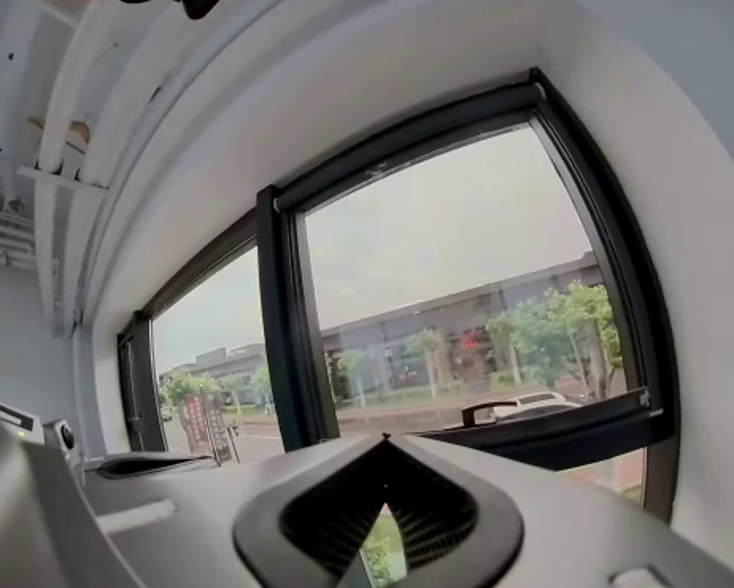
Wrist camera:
Depth estimate for the point at (x=299, y=396), please. Tell me briefly.
602 millimetres or so.
How far back from the lens is the point at (x=280, y=134)? Answer in a sentence.
The point at (x=280, y=134) sits about 583 millimetres away.
What's the distance to the point at (x=388, y=245) from the camera position? Tell me briefly.
Looks like 616 millimetres.
Does the point at (x=571, y=266) appear closer to the camera than the point at (x=216, y=147) in this picture?
yes
Estimate the real-world distance between the point at (x=567, y=237) and the point at (x=563, y=323). Tell me briefly.
191 millimetres
